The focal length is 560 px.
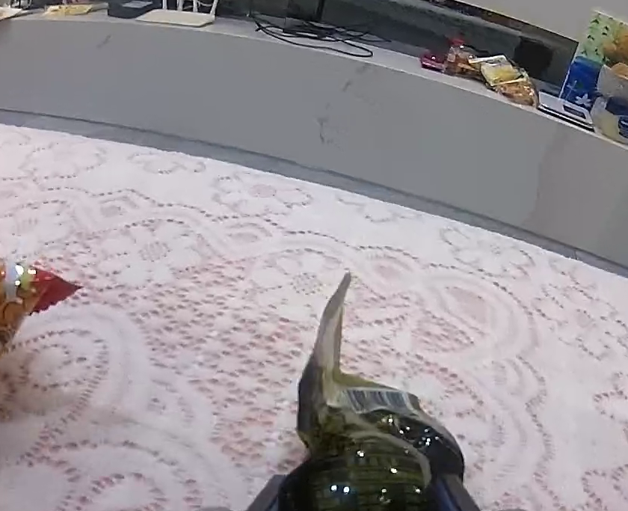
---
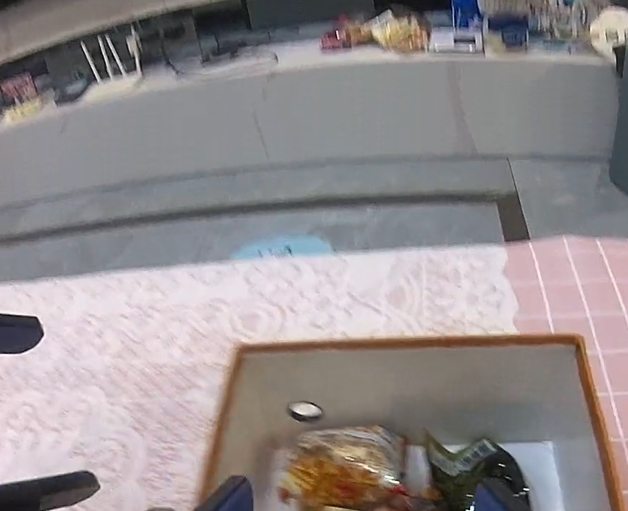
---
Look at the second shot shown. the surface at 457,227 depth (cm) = 127.2
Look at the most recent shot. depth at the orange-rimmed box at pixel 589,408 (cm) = 26.3
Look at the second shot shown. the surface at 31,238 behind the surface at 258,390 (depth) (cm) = 130.0
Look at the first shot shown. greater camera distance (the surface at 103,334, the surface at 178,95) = surface at 178,95
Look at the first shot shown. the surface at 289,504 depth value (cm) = 12.1
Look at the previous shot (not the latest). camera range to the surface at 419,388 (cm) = 21.0
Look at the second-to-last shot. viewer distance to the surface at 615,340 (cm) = 26.5
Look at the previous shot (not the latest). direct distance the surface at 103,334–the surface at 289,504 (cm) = 12.0
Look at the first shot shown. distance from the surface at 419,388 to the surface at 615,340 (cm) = 13.2
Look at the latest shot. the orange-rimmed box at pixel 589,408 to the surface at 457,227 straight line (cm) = 103.6
